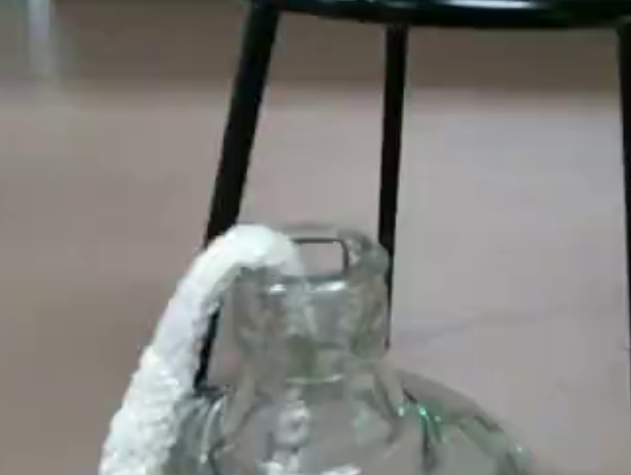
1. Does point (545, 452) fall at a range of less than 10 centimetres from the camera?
No.
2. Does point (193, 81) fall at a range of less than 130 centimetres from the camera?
Yes.
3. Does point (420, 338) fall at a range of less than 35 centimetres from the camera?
Yes.
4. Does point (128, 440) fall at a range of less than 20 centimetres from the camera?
Yes.
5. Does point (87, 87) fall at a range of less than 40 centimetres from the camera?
No.
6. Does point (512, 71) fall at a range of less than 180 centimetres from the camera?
Yes.
